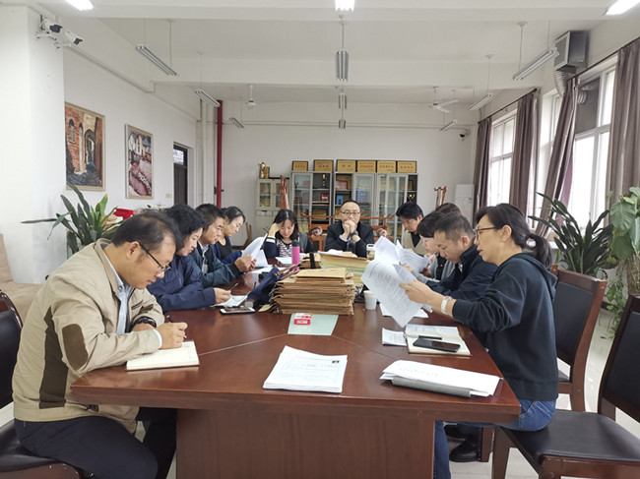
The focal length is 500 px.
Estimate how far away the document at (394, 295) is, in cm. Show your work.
Opposite edges: (372, 260), (416, 314)
Physical size ~ 27.3 cm
Apparent size = sqrt((416 - 372)**2 + (314 - 260)**2) = 70 px
Depth = focal length * physical size / apparent size = 500 * 27.3 / 70 = 195.0 cm
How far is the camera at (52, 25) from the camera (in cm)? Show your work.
Opposite edges: (41, 18), (62, 28)
Physical size ~ 24.4 cm
Apparent size = sqrt((62 - 41)**2 + (28 - 18)**2) = 23 px
Depth = focal length * physical size / apparent size = 500 * 24.4 / 23 = 530.4 cm
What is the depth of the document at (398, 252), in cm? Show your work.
Opposite edges: (374, 243), (424, 268)
Physical size ~ 33.3 cm
Apparent size = sqrt((424 - 374)**2 + (268 - 243)**2) = 56 px
Depth = focal length * physical size / apparent size = 500 * 33.3 / 56 = 297.3 cm
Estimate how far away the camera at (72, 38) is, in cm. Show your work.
Opposite edges: (64, 30), (82, 42)
Physical size ~ 22.0 cm
Apparent size = sqrt((82 - 64)**2 + (42 - 30)**2) = 22 px
Depth = focal length * physical size / apparent size = 500 * 22.0 / 22 = 500.0 cm
